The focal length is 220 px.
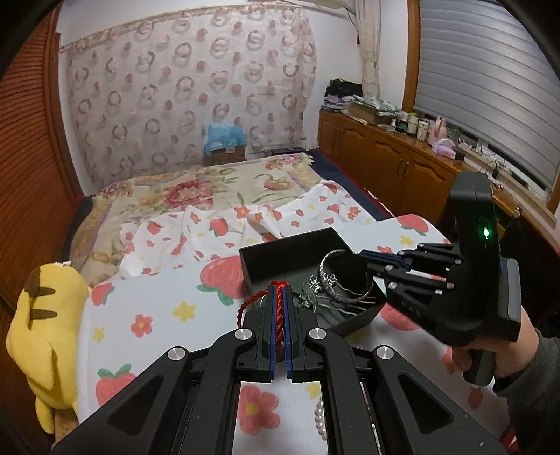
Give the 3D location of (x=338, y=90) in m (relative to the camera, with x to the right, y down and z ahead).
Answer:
(0.564, -1.419, 1.663)

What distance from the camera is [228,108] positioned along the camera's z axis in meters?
1.66

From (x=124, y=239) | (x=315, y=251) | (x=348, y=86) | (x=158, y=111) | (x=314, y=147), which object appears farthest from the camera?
(x=314, y=147)

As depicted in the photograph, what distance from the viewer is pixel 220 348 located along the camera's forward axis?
0.07 meters

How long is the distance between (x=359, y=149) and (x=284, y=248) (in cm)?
169.3

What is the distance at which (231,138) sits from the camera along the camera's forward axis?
69.15 inches

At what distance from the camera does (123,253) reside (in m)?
0.66

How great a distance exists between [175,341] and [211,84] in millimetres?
1959

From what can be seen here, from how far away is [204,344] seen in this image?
21.7cm

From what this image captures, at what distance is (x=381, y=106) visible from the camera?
51.38 inches

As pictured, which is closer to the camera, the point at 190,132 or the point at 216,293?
the point at 216,293

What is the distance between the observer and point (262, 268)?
27.6 cm

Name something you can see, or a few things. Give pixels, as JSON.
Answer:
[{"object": "red cord", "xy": [279, 308]}]

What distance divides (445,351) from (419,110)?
198.6 cm

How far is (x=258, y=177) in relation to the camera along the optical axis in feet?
3.77

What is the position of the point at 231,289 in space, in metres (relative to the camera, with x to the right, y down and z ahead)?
(-0.064, 0.068, 0.278)

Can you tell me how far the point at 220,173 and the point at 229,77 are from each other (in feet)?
3.52

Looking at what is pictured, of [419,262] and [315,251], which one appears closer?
[419,262]
